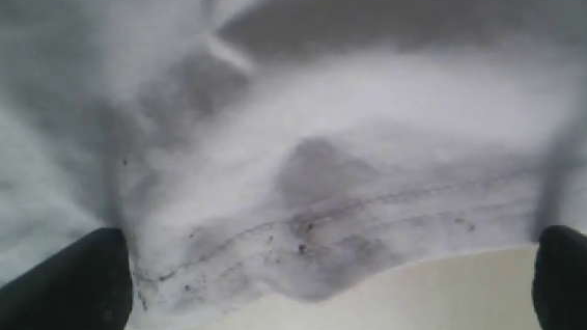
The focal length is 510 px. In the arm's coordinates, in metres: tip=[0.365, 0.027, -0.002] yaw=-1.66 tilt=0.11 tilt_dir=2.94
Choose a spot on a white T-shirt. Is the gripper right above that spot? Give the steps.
White T-shirt: at (309, 94)
Spot straight below the gripper: (336, 245)
Error right in the picture ≈ -0.006 m
Error up in the picture ≈ 0.039 m
Picture right, in the arm's axes = (cos(yaw), sin(yaw)) = (cos(-1.66), sin(-1.66)) = (-0.089, -0.996)
Picture up, in the arm's axes = (-sin(yaw), cos(yaw)) = (0.996, -0.089)
Move = error right × picture right + error up × picture up = -0.006 × (-0.089, -0.996) + 0.039 × (0.996, -0.089) = (0.039, 0.003) m
New position = tip + move = (0.365, 0.027) + (0.039, 0.003) = (0.404, 0.030) m
Distance to move = √(0.039² + 0.003²) = 0.039 m
Lined up (within 0.02 m)? 0.039 ≥ 0.02, so no
